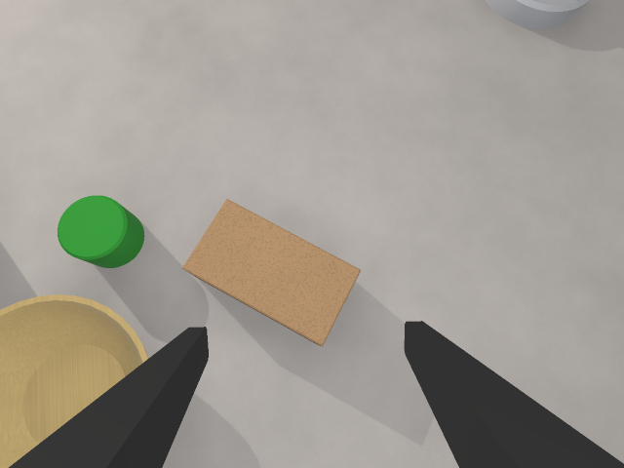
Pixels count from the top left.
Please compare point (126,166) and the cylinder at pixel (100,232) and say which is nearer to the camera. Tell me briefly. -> Closer: the cylinder at pixel (100,232)
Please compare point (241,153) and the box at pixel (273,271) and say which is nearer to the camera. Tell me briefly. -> Closer: the box at pixel (273,271)
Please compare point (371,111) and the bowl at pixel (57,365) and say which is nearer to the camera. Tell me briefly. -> Closer: the bowl at pixel (57,365)
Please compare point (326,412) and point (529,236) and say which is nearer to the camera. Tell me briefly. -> Closer: point (326,412)
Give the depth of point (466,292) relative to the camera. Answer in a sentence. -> Its depth is about 244mm.
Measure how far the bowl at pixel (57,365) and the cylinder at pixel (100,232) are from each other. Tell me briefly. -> Roughly 81mm.
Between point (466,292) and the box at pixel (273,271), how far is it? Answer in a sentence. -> My estimate is 127mm.
